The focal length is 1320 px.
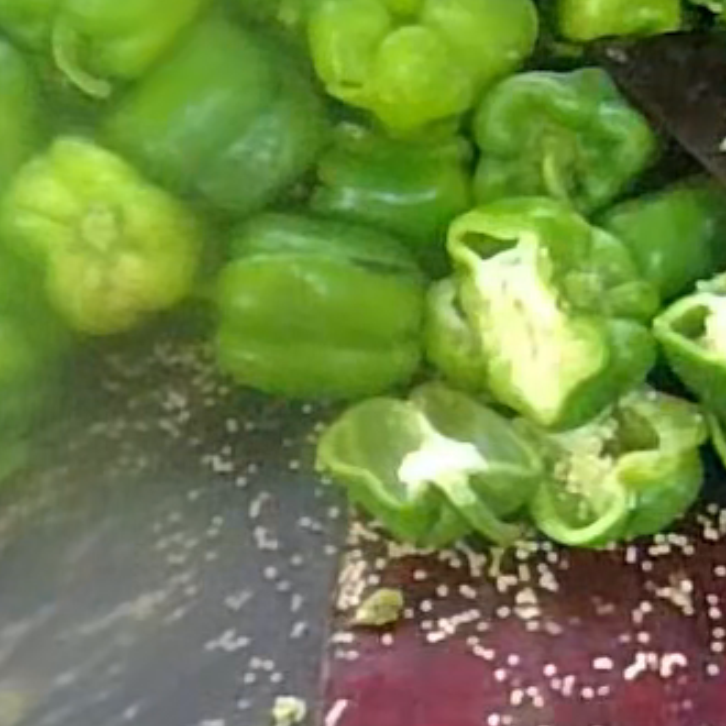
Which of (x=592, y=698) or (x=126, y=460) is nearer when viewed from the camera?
(x=592, y=698)

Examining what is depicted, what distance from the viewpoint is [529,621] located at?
563mm

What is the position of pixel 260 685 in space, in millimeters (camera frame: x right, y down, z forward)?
(-42, 134, 551)

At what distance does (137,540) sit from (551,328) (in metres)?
0.21

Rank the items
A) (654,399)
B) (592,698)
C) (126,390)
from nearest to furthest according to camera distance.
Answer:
(592,698) → (654,399) → (126,390)

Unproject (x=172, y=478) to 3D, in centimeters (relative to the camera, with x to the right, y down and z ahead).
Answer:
(-8.8, 5.4, 62.4)

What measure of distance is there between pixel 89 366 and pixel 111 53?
156 mm

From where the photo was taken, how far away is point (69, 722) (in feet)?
1.80

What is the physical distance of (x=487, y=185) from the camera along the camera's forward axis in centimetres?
64.0

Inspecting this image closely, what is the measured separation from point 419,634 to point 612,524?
0.314ft

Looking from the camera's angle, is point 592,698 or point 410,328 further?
point 410,328

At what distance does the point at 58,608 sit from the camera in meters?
0.59

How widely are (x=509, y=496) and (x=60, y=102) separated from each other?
0.933ft

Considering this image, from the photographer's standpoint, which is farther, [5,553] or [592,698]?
[5,553]

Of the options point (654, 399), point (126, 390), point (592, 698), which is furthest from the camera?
point (126, 390)

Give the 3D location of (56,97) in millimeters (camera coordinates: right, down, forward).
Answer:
(-144, -125, 640)

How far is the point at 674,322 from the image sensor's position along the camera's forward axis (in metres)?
0.57

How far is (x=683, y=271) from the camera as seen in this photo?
1.971 ft

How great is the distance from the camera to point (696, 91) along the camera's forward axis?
2.232 feet

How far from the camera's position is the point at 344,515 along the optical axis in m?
0.60

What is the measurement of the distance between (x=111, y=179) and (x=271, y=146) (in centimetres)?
7.6

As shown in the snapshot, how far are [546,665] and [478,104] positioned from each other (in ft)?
0.84

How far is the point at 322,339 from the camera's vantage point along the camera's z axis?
61.9 cm
